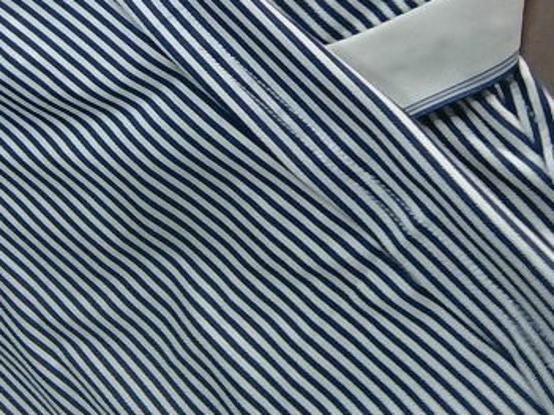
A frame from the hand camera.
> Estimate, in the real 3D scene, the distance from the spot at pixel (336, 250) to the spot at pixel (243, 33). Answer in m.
0.101 meters
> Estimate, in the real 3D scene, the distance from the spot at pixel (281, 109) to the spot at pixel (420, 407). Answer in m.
0.136 meters
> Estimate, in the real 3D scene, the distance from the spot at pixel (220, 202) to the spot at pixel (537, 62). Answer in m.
0.148 meters
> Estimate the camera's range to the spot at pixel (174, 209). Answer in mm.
341 millimeters
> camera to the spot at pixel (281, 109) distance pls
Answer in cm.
30.6 centimeters
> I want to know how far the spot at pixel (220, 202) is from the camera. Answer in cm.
33.1 centimeters
